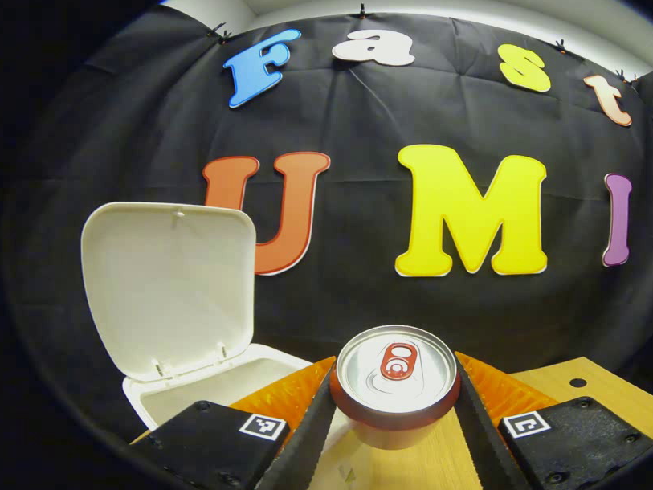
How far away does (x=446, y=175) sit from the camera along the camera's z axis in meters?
0.446

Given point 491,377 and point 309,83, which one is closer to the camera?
point 491,377

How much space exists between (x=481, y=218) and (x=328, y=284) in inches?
13.14

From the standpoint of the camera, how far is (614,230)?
1.097 feet

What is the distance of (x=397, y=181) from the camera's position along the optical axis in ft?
1.545

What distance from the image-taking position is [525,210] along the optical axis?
0.415m

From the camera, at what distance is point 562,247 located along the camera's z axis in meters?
0.393

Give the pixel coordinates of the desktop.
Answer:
(414,487)

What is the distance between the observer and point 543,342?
40.9 cm

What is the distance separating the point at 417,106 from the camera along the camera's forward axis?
1.540 ft

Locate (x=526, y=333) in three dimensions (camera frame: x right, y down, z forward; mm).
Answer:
(443, 239, 423)

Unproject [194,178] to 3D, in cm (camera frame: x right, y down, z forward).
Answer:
(-32.3, -17.1, 53.5)

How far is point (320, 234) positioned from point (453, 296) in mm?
294

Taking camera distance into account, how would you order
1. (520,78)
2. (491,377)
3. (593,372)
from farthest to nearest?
(520,78) > (593,372) > (491,377)

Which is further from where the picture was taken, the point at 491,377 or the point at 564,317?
the point at 564,317

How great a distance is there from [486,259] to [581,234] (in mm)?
284

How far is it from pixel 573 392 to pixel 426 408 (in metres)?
0.579

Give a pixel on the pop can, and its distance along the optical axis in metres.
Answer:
[397,376], 0.102 metres

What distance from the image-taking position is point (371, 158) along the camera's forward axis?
48.2 centimetres
